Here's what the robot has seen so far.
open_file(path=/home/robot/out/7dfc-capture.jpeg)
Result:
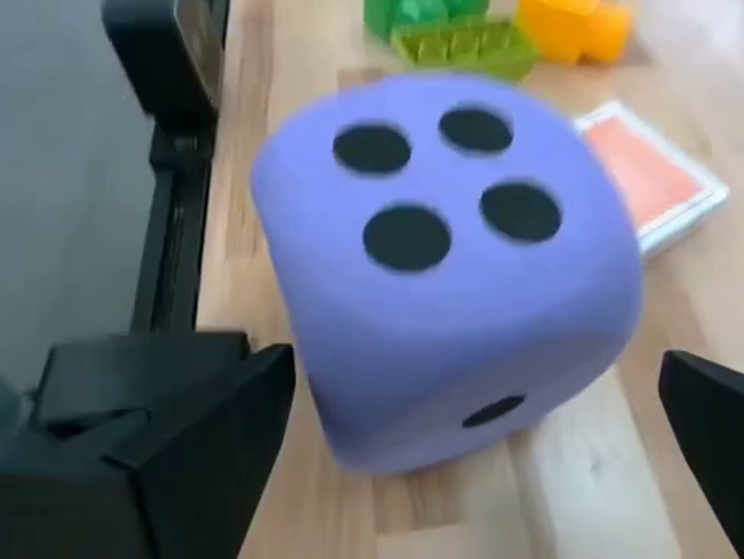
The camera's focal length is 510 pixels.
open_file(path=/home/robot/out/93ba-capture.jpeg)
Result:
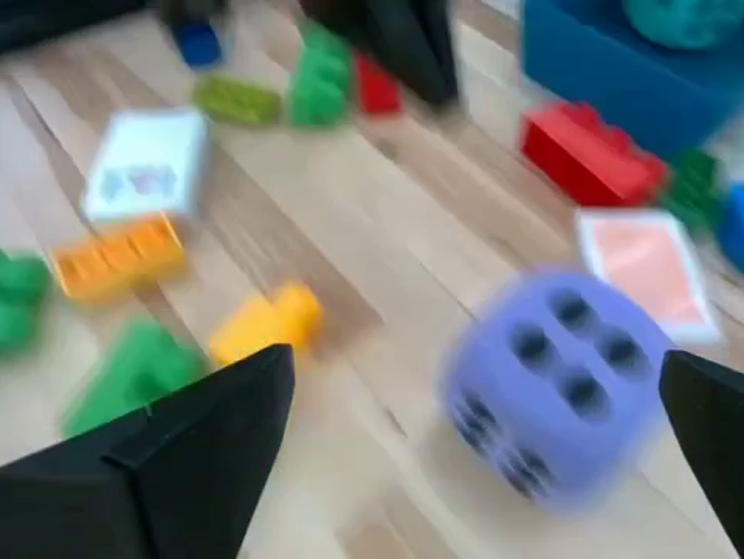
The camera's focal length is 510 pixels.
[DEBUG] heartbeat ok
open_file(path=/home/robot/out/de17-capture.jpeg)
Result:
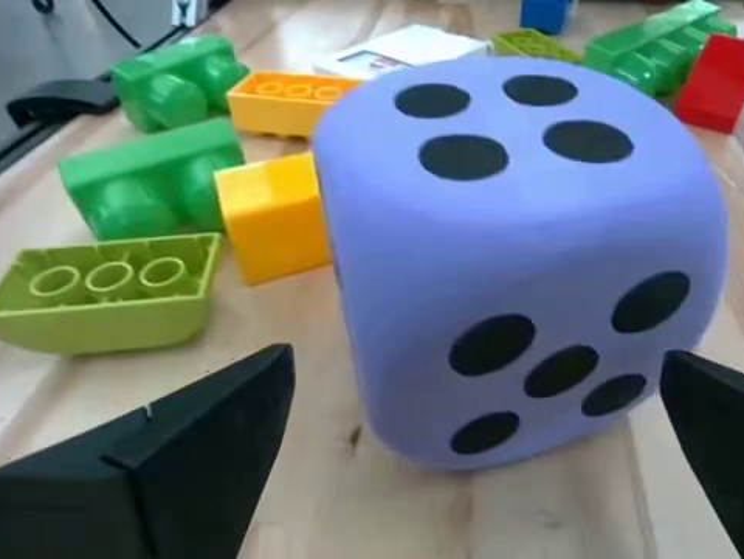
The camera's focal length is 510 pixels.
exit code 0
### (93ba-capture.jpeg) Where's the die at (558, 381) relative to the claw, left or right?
Right

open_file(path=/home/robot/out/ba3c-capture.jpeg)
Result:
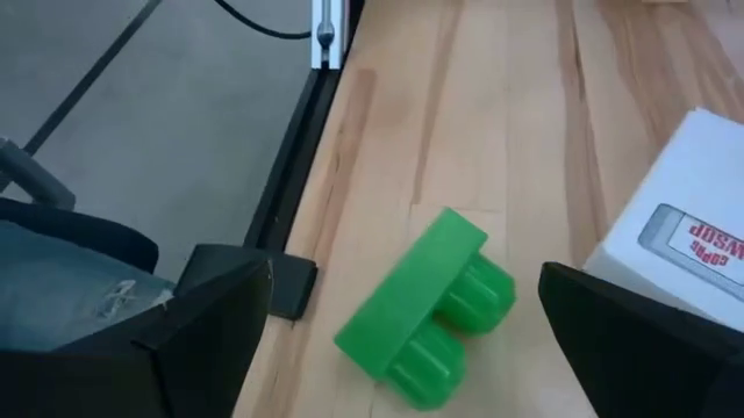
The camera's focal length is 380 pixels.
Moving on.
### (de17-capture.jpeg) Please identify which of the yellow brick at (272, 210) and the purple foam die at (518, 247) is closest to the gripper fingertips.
The purple foam die

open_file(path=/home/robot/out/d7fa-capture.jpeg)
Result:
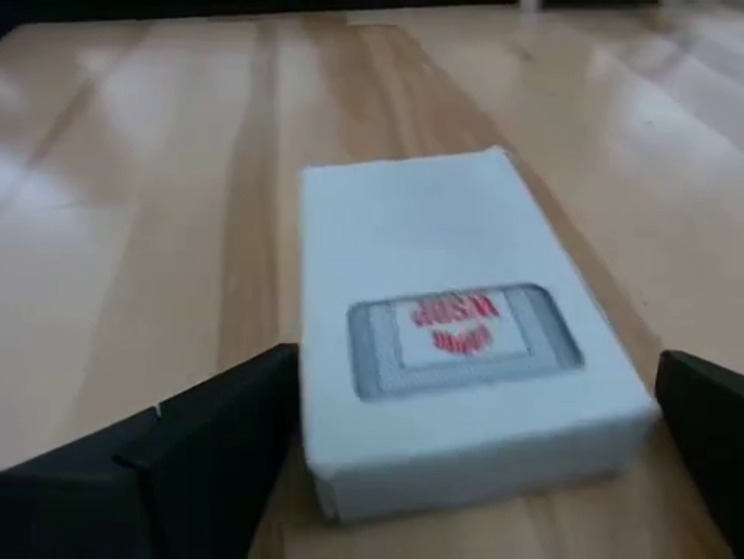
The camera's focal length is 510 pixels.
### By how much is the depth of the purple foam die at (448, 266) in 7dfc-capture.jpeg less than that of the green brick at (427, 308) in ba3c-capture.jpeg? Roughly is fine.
3 cm

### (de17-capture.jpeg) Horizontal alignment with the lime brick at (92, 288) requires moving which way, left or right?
Left

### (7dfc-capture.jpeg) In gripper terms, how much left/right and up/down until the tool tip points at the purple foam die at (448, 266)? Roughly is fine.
1 cm left, 3 cm up

